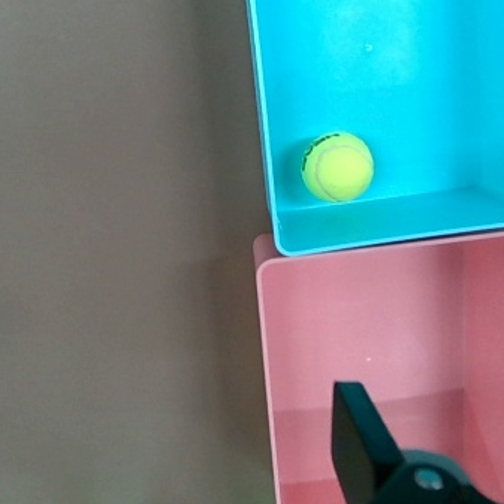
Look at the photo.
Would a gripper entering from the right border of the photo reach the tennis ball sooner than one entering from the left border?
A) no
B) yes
B
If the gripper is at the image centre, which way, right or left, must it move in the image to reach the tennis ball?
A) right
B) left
A
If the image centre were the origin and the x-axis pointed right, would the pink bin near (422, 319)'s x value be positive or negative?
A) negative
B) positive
B
